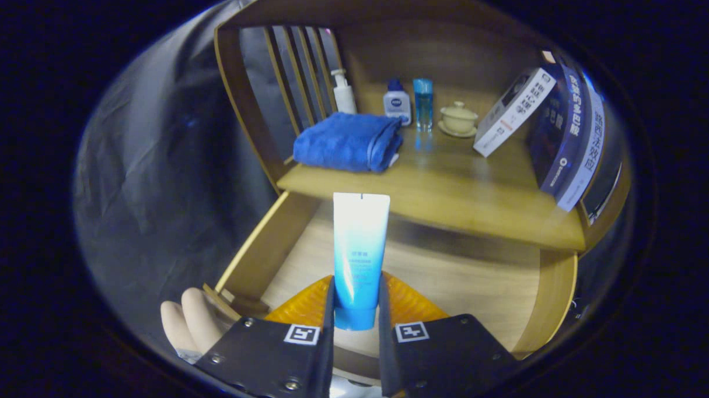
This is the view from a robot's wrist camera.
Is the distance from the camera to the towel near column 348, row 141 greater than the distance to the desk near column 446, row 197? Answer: yes
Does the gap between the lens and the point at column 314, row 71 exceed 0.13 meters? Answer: yes
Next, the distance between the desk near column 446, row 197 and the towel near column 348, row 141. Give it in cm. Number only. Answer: 16.3
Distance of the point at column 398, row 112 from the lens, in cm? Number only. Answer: 38.0
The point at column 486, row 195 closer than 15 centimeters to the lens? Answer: no
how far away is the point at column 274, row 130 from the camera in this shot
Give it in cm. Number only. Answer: 59.2
